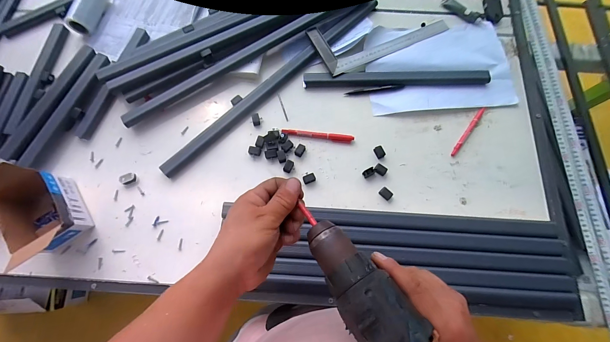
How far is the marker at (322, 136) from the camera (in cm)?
52.8
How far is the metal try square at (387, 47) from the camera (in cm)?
58.3
